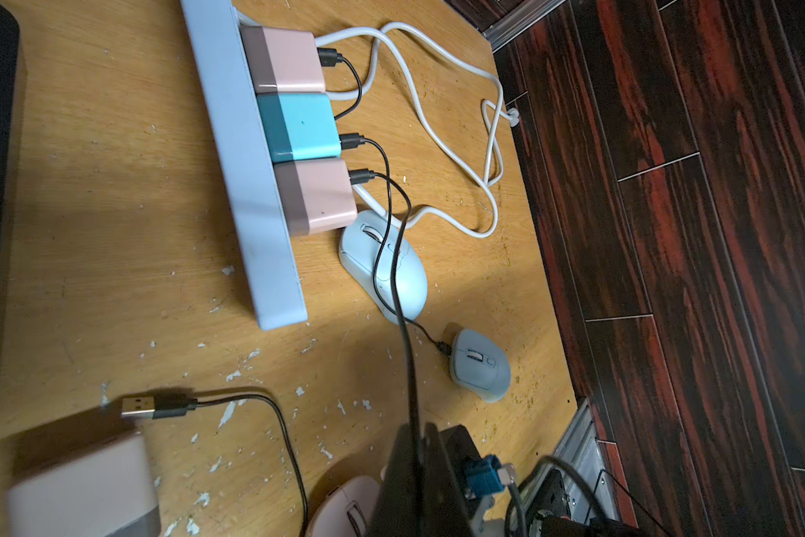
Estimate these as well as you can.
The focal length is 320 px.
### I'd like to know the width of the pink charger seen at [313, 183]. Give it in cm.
4.5 cm

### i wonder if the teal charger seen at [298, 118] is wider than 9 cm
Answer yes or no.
no

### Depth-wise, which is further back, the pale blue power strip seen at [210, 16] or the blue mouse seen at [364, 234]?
the blue mouse

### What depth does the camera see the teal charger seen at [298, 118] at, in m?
0.201 m

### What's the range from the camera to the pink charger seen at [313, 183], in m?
0.201 m

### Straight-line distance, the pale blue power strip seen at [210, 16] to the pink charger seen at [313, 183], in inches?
4.0 in

